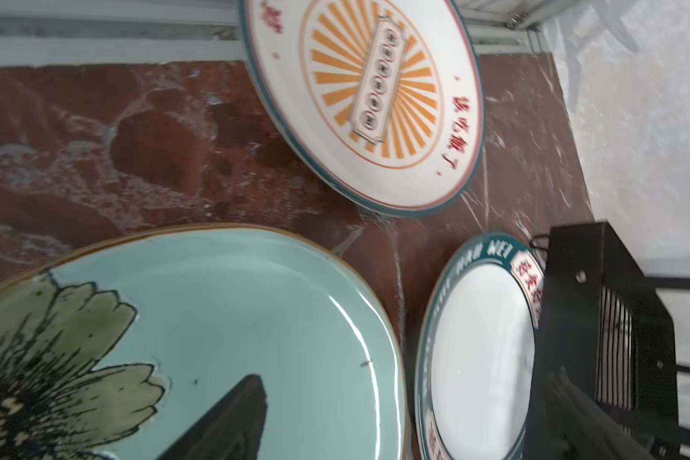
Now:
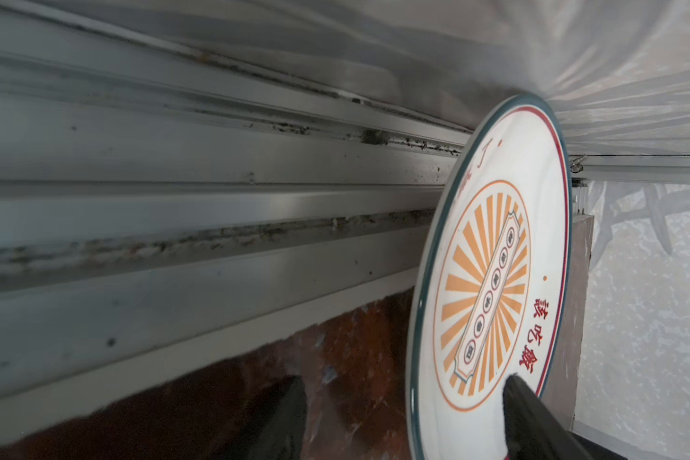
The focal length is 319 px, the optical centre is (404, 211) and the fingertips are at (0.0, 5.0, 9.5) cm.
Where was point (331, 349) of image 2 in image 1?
[208, 82]
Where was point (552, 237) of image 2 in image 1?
[450, 40]
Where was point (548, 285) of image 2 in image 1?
[462, 84]
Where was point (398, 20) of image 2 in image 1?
out of view
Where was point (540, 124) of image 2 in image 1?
out of view
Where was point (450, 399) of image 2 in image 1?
[357, 151]
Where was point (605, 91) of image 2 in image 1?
out of view
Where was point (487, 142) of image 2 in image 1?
out of view
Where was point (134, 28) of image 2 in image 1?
out of view
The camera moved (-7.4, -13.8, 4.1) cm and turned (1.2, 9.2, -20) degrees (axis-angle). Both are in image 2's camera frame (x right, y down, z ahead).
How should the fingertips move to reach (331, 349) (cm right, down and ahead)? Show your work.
In image 1: (208, 82)
Lens distortion: small
With the camera's turn undone = (208, 82) rotated by (-1.2, -9.2, 20) degrees = (197, 2)
Disparity in y = 2 - 349 = -347 px
Pixels from centre = 2 - 211 = -209 px
Depth = (focal length * move down - pixels from centre * move ahead) / disparity = (319 * (-13.8) - (-209) * 4.1) / (-347) = (-4402.2 - (-856.9)) / (-347) = -3545.3 / (-347) = 10.2 cm
Right of the camera ≈ -2.3 cm
Down from the camera ≈ 4.1 cm
From the fingertips = (right, down, depth) - fingertips = (-2.3, 4.1, 10.2) - (0.0, 5.0, 9.5) = (-2.3, -0.9, 0.7) cm
Is that point where the fingertips would close? maybe
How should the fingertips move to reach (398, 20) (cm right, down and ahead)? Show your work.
In image 1: out of view, so can't triangulate
Depth by eye ≈ 9.1 cm
Right of the camera ≈ -0.2 cm
Down from the camera ≈ -5.2 cm
From the fingertips = (right, down, depth) - fingertips = (-0.2, -5.2, 9.1) - (0.0, 5.0, 9.5) = (-0.2, -10.2, -0.4) cm
Is that point where the fingertips would close? no
